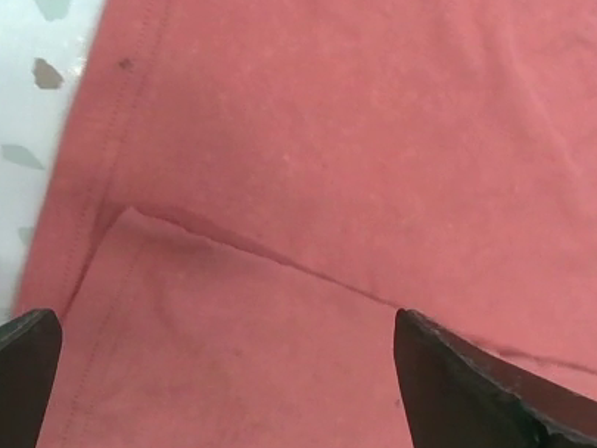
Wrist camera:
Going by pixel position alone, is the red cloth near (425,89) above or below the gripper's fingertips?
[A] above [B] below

[A]

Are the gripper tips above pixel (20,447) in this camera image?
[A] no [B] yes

[B]

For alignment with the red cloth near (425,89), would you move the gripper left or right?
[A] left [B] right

[B]

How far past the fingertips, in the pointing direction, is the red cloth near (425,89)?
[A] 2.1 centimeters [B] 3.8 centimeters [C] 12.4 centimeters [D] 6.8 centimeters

[C]

